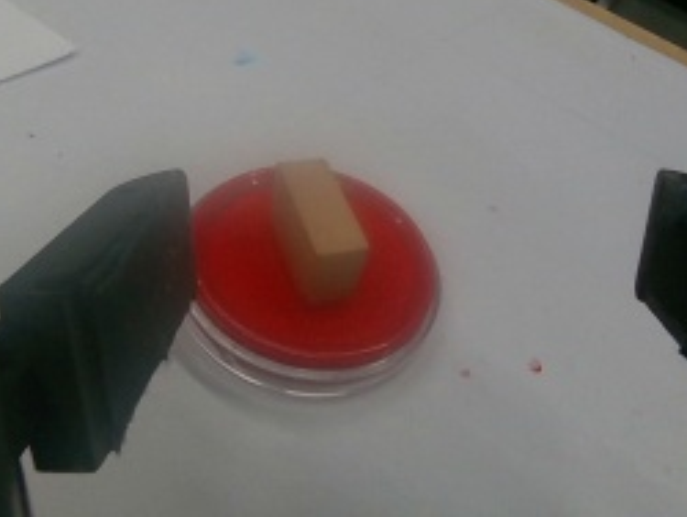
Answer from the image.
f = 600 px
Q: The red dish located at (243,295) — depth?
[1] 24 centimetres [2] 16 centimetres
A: 2
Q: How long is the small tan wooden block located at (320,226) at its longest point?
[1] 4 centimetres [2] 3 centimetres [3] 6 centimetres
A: 1
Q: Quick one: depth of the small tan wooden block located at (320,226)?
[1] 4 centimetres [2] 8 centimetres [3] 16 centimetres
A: 3
